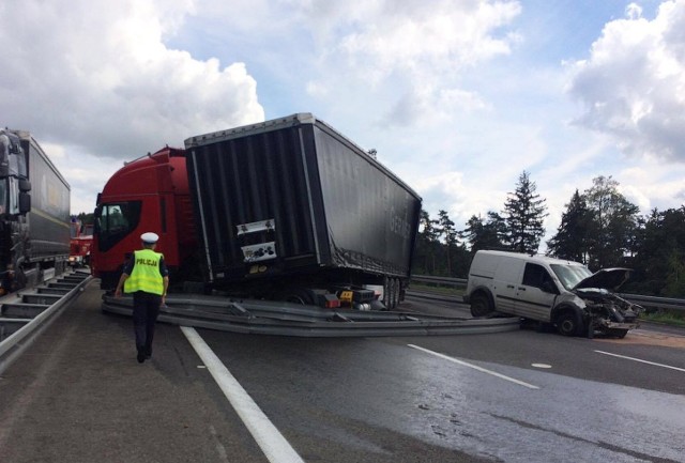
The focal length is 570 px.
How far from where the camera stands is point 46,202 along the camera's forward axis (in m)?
14.4

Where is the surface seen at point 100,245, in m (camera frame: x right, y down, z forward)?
(-5.22, 0.30, 12.34)

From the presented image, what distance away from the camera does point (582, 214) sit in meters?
74.3

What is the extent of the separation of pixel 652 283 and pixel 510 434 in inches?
2429

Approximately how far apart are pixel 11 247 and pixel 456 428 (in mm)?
7853

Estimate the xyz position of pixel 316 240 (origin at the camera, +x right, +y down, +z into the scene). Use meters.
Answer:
(-0.47, 0.15, 10.16)

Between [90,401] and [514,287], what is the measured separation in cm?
1127

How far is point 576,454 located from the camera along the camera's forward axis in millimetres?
4500

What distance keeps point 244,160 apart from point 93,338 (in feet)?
12.9

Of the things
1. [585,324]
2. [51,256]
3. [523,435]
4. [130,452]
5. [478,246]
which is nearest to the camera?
[130,452]

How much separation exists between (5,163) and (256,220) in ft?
13.9

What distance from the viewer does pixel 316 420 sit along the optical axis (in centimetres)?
503

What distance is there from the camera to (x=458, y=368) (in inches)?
313

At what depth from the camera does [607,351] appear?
425 inches

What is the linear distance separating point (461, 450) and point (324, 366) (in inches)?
127

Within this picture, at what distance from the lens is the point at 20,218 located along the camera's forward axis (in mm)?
10492

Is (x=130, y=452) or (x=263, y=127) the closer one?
(x=130, y=452)

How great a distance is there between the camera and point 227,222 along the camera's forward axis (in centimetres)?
1052

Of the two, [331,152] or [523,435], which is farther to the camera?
[331,152]

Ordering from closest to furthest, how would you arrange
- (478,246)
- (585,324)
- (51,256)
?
(585,324), (51,256), (478,246)

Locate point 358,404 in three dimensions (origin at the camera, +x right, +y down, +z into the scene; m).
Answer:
(0.15, 1.72, 5.68)

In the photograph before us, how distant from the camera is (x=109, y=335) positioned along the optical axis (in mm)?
9180
